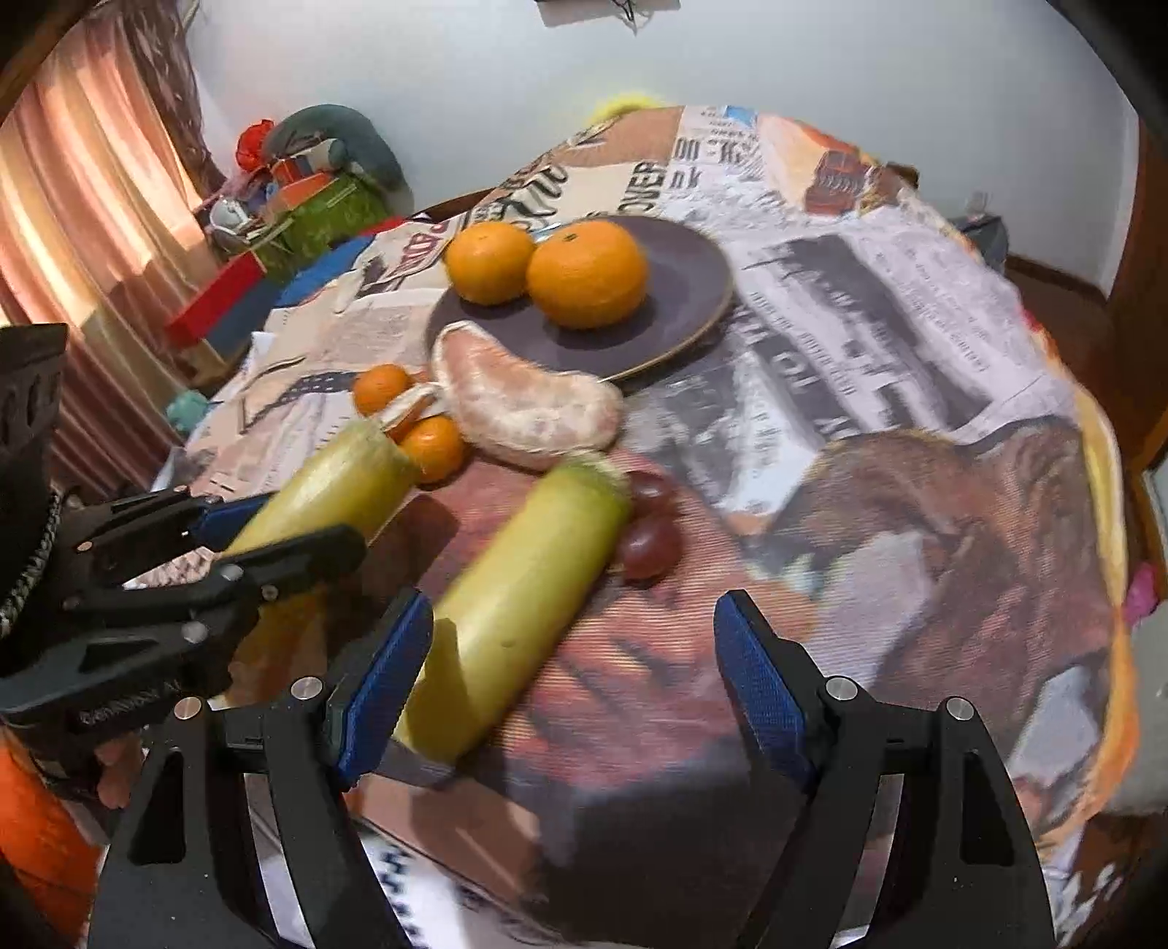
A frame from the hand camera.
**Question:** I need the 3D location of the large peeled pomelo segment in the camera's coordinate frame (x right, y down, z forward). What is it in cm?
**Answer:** -1.7, -3.3, 18.8

